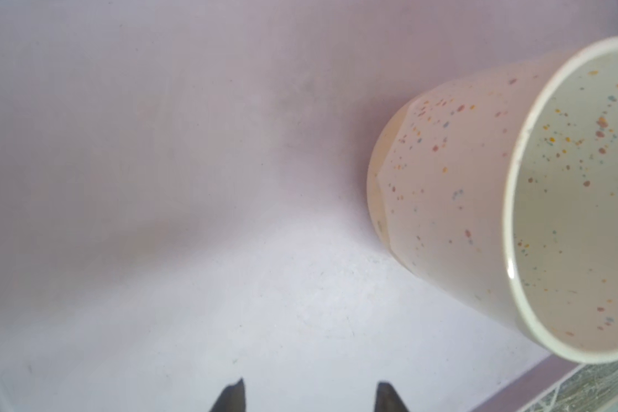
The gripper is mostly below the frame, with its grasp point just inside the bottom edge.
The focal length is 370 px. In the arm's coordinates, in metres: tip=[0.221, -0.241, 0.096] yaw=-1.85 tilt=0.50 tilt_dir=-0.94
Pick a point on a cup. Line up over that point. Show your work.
Cup: pixel (596, 234)
Spot straight below the gripper: (254, 293)
Gap right in the image ≈ 0.124 m
Gap up in the image ≈ 0.029 m
Image right, in the arm's axes = (cos(yaw), sin(yaw)) = (cos(-1.85), sin(-1.85)) = (-0.276, -0.961)
Image up, in the arm's axes = (-sin(yaw), cos(yaw)) = (0.961, -0.276)
Move = gap right × image right + gap up × image up = 0.124 × (-0.276, -0.961) + 0.029 × (0.961, -0.276) = (-0.006, -0.127) m
Target = tip + move = (0.221, -0.241) + (-0.006, -0.127) = (0.215, -0.368) m
Length of the move = √((-0.006)² + (-0.127)²) = 0.127 m
Lined up already (within 0.02 m)? 0.127 ≥ 0.02, so no
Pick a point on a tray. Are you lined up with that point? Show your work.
Tray: pixel (83, 125)
Spot straight below the gripper: (254, 293)
Gap right in the image ≈ -0.066 m
Gap up in the image ≈ 0.071 m
Image right, in the arm's axes = (cos(yaw), sin(yaw)) = (cos(-1.85), sin(-1.85)) = (-0.276, -0.961)
Image up, in the arm's axes = (-sin(yaw), cos(yaw)) = (0.961, -0.276)
Move = gap right × image right + gap up × image up = -0.066 × (-0.276, -0.961) + 0.071 × (0.961, -0.276) = (0.086, 0.044) m
Target = tip + move = (0.221, -0.241) + (0.086, 0.044) = (0.307, -0.197) m
Length of the move = √(0.086² + 0.044²) = 0.097 m
Lined up (within 0.02 m)? 0.097 ≥ 0.02, so no
